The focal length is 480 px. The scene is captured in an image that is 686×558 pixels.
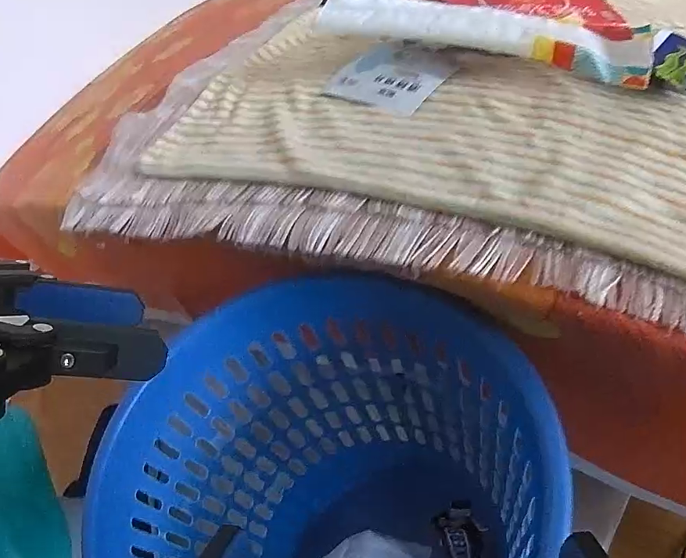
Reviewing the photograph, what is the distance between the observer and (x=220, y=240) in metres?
0.248

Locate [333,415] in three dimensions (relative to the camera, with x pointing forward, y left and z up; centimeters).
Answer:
(36.6, 0.8, -10.5)

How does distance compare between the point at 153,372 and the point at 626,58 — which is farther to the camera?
the point at 626,58

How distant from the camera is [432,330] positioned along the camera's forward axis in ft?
0.823

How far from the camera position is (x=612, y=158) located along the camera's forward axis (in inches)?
7.73

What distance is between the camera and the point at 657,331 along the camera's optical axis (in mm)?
144

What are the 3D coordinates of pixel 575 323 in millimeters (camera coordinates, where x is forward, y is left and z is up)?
(162, -85, -13)

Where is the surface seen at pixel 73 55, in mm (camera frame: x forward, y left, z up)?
(766, 523, 469)

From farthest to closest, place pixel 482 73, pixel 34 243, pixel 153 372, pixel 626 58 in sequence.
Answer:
pixel 34 243, pixel 482 73, pixel 626 58, pixel 153 372

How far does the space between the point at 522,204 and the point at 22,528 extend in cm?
47.8

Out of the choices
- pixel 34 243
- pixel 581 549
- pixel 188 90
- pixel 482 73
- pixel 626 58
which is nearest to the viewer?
pixel 581 549

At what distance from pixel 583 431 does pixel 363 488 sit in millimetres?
244

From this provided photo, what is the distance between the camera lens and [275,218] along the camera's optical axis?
235 mm

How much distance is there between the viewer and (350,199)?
225mm

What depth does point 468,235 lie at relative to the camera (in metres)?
0.192

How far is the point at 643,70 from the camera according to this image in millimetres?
199

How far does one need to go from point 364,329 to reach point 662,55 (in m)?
0.259

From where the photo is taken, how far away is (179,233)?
0.861ft

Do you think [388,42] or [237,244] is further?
[388,42]

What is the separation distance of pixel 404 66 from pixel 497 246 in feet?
0.532

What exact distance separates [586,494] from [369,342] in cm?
25.4

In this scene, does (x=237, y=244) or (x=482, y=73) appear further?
(x=482, y=73)

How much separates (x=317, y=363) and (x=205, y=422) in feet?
0.284
